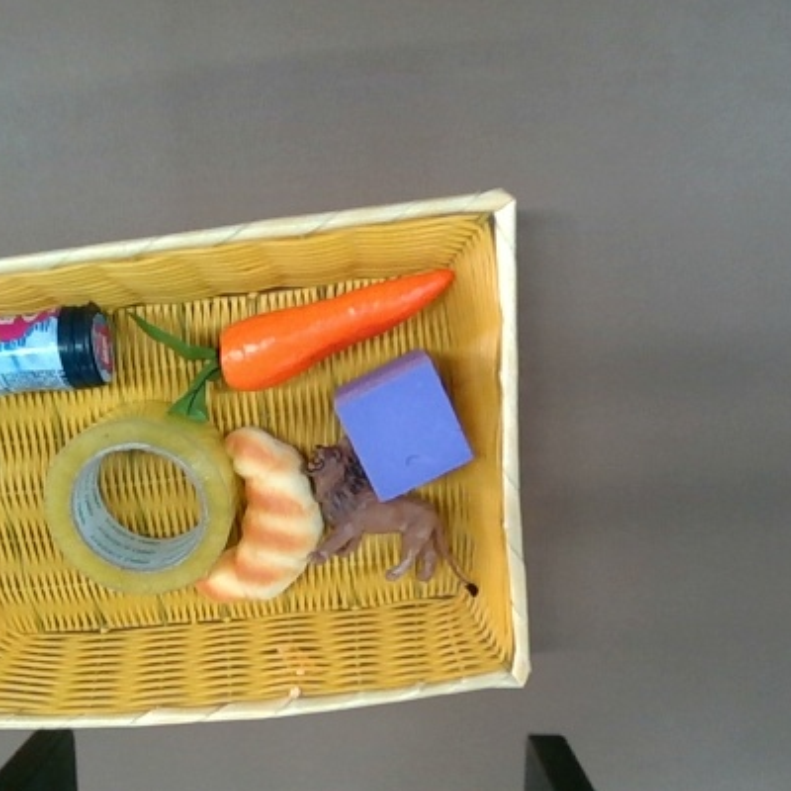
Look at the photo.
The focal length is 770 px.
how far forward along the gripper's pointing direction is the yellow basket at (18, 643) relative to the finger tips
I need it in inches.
14.2 inches
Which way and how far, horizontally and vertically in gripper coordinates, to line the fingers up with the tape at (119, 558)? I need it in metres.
left: 0.134 metres, down: 0.028 metres
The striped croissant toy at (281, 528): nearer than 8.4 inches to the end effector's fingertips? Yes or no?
no
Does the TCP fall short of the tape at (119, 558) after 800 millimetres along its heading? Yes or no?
no
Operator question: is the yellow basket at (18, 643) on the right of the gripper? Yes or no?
no
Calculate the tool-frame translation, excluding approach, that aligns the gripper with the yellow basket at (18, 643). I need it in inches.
left: 8.8 inches, down: 4.0 inches
